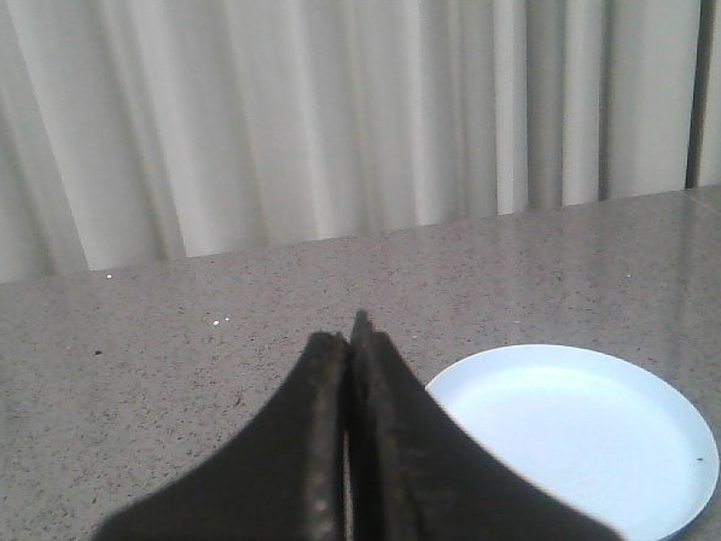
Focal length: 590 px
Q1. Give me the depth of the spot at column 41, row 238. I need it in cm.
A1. 78.9 cm.

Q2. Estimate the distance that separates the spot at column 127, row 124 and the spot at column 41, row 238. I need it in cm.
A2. 20.2 cm.

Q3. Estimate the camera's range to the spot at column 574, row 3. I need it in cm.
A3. 68.1 cm.

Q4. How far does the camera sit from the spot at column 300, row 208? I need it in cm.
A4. 77.6 cm.

